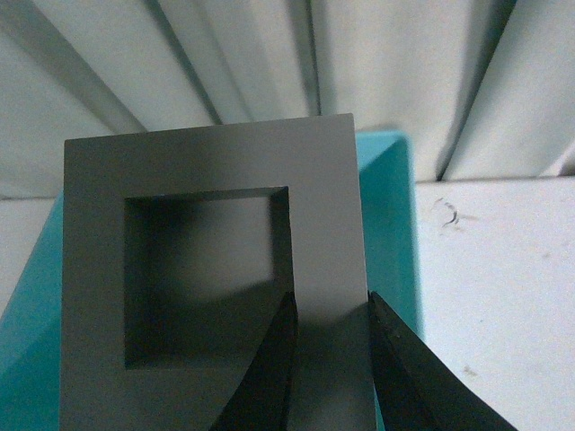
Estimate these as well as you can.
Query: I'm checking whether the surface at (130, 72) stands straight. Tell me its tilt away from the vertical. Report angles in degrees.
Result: 1
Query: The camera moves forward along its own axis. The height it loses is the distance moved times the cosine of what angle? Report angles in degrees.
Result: 30
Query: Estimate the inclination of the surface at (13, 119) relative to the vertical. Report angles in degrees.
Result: 3
